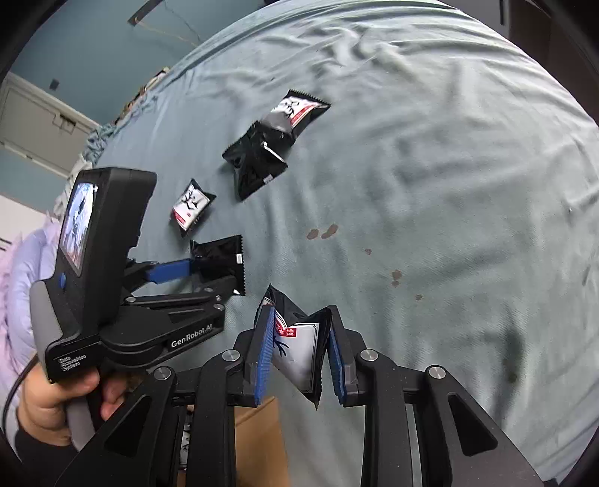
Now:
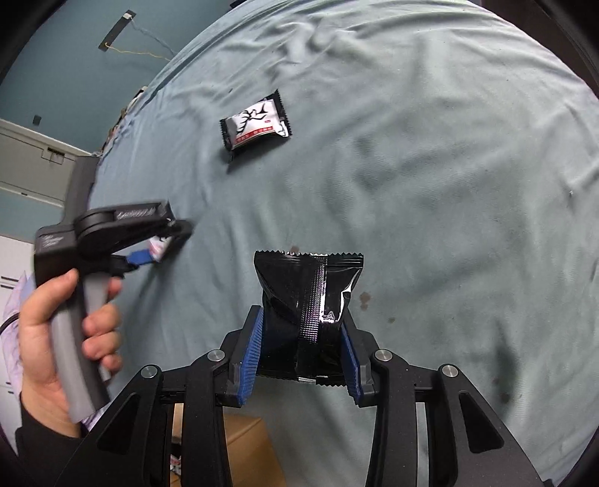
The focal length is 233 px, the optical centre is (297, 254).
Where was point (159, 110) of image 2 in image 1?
[189, 88]
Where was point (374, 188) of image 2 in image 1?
[411, 183]
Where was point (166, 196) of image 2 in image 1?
[194, 168]
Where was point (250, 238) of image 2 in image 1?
[288, 214]
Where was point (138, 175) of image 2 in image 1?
[161, 148]
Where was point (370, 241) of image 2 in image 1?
[405, 226]
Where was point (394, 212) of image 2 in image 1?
[427, 205]
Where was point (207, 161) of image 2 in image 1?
hidden
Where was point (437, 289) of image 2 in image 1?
[458, 273]
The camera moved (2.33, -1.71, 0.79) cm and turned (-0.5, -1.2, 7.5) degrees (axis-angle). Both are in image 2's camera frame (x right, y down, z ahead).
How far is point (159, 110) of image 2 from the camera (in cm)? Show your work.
Same point in image 1: (189, 88)
Lens distortion: too large to triangulate
Depth by eye ≈ 35.8 cm
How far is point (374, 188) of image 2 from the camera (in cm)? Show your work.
Same point in image 1: (411, 183)
Lens distortion: too large to triangulate
Depth by eye ≈ 10.8 cm
